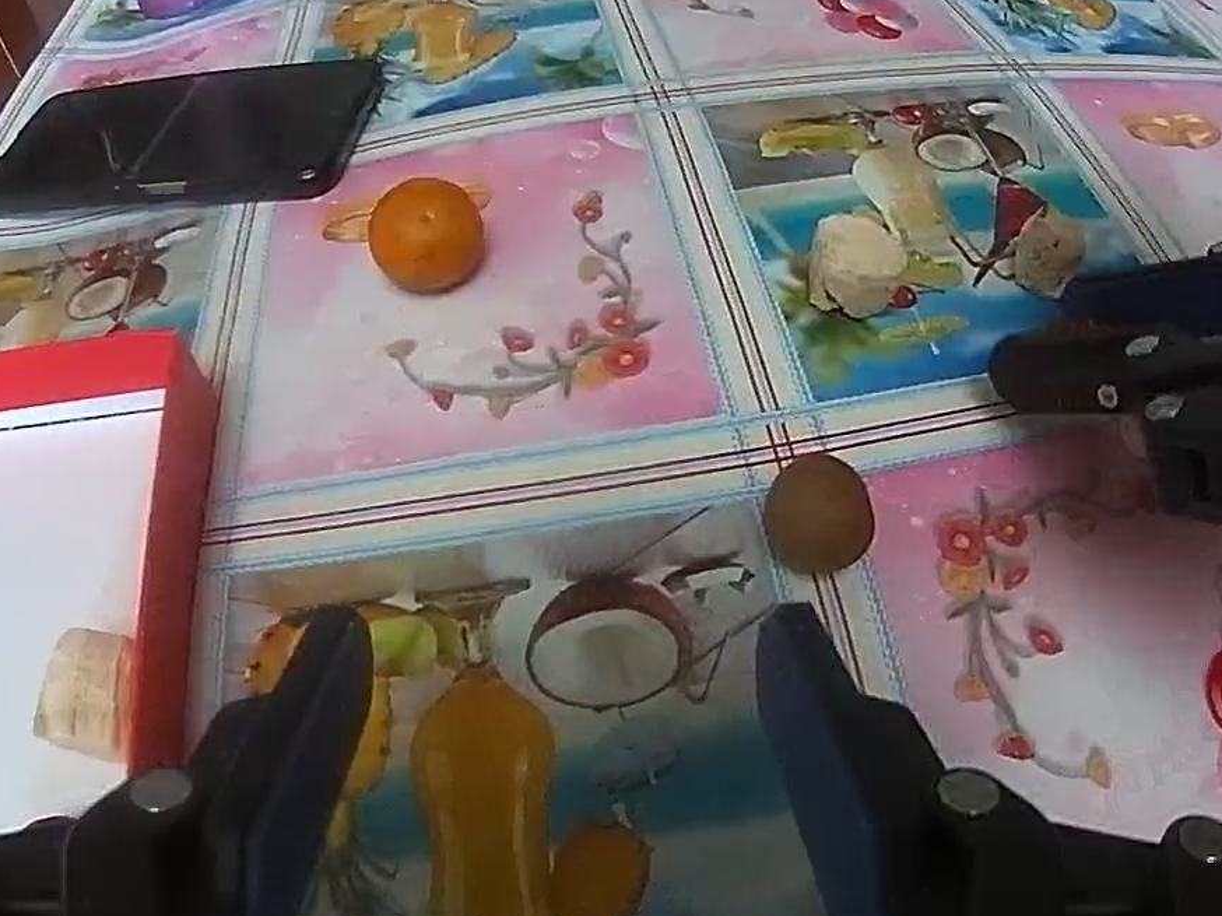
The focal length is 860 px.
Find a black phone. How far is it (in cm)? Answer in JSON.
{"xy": [183, 134], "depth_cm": 29.0}
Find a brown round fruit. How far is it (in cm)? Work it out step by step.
Location: (815, 509)
Edges: (790, 462), (844, 569)
Span in the image = √((844 - 790)² + (569 - 462)²) = 120 px
Physical span ≈ 2.5 cm
Depth = focal length · physical span / span in the image = 860 · 2.5 / 120 = 17.9 cm
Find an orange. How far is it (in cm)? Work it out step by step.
Location: (425, 234)
Edges: (416, 177), (435, 294)
Span in the image = √((435 - 416)² + (294 - 177)²) = 119 px
Physical span ≈ 3.3 cm
Depth = focal length · physical span / span in the image = 860 · 3.3 / 119 = 23.8 cm
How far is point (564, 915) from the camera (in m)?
0.14
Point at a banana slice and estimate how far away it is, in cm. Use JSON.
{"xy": [84, 688], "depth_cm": 14.7}
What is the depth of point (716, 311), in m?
0.23
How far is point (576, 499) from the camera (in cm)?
19.5
